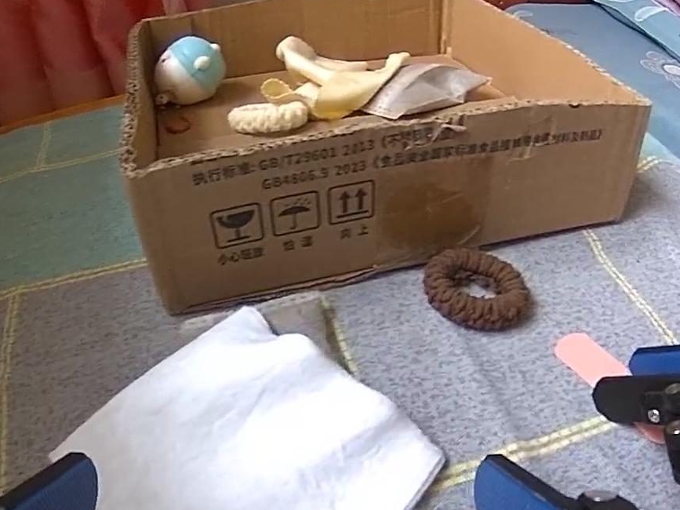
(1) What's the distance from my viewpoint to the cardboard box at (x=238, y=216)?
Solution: 0.233 m
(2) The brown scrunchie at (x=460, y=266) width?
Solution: 0.050 m
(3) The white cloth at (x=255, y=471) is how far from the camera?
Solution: 0.189 m
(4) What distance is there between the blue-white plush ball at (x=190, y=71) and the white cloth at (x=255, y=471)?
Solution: 0.282 m
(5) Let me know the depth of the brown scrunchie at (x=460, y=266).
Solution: 0.259 m
